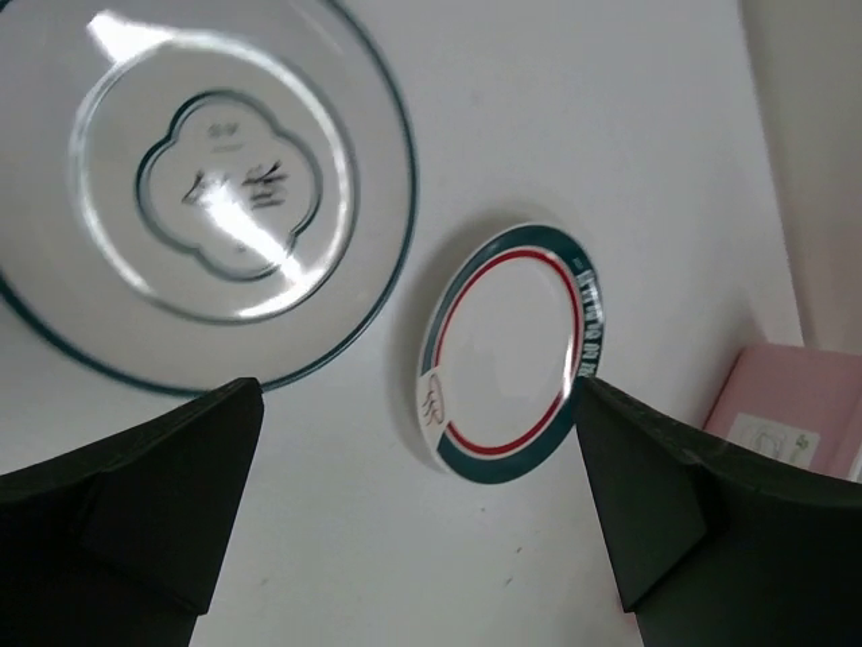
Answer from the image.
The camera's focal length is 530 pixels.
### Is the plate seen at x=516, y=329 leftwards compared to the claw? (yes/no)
no

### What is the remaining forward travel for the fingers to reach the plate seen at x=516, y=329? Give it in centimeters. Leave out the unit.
14.5

